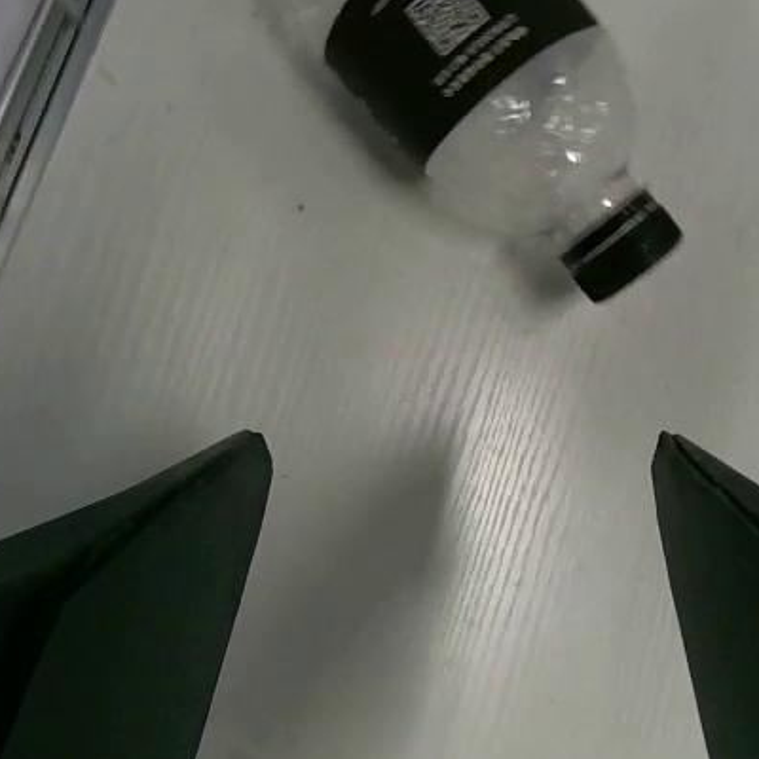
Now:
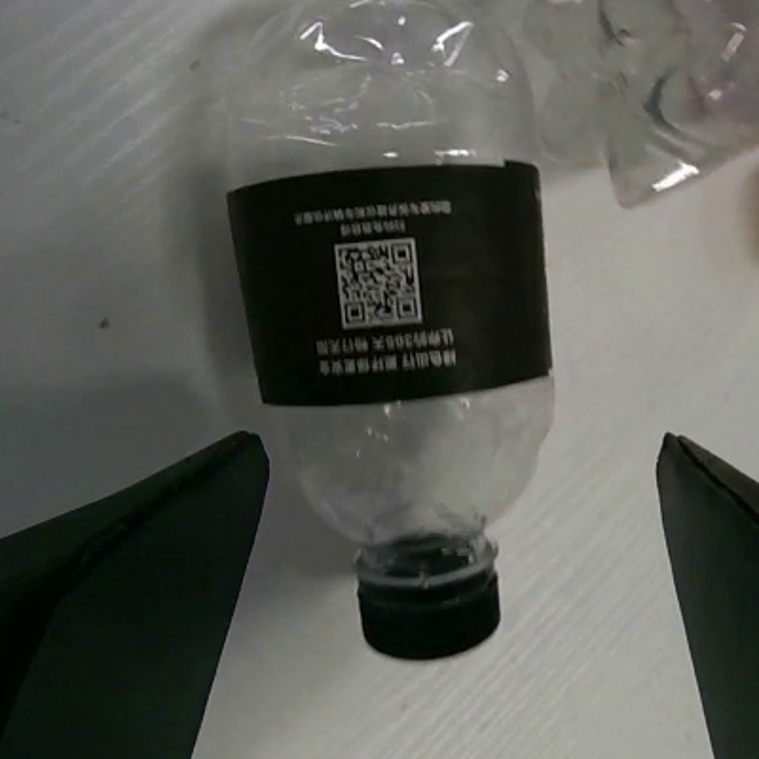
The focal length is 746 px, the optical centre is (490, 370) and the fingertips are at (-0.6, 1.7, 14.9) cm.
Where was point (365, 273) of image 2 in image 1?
[437, 12]
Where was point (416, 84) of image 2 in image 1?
out of view
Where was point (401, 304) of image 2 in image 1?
[471, 16]
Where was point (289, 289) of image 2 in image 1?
[396, 60]
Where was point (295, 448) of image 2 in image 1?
[463, 176]
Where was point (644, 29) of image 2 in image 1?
out of view
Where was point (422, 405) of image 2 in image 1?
[525, 72]
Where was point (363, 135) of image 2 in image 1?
out of view
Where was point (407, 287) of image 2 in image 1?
[467, 3]
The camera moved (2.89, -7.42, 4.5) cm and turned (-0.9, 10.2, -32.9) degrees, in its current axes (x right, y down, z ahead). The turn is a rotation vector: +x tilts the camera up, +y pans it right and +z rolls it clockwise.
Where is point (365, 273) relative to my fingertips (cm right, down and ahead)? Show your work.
Same point in image 1: (437, 12)
Lens distortion: small
Corrected for the turn = (437, 12) rotated by (0.9, -10.2, 32.9) degrees = (519, -11)
Disparity in y = -11 - 273 = -284 px
Pixels from centre = -11 - 370 = -381 px
Depth = (focal length · move down - pixels from centre · move ahead) / disparity = (746 · (-7.42) - (-381) · 4.5) / (-284) = (-5535.32 - (-1714.5)) / (-284) = -3820.82 / (-284) = 13.5 cm
Right of the camera = (x - centre x) · depth / focal length = (365 - 490) · 13.5 / 746 = -2.3 cm
Down from the camera = (y - centre y) · depth / focal length = (273 - 370) · 13.5 / 746 = -1.8 cm
From the fingertips = (right, down, depth) - fingertips = (-2.3, -1.8, 13.5) - (-0.6, 1.7, 14.9) = (-1.7, -3.5, -1.4) cm
Between the fingers? no
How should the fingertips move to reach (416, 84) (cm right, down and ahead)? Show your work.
Same point in image 1: out of view, so can't triangulate
Estimated depth ≈ 13.5 cm
Right of the camera = (x - centre x) · depth / focal length = (416 - 490) · 13.5 / 746 = -1.3 cm
Down from the camera = (y - centre y) · depth / focal length = (84 - 370) · 13.5 / 746 = -5.2 cm
From the fingertips = (right, down, depth) - fingertips = (-1.3, -5.2, 13.5) - (-0.6, 1.7, 14.9) = (-0.7, -6.9, -1.4) cm
Between the fingers? no
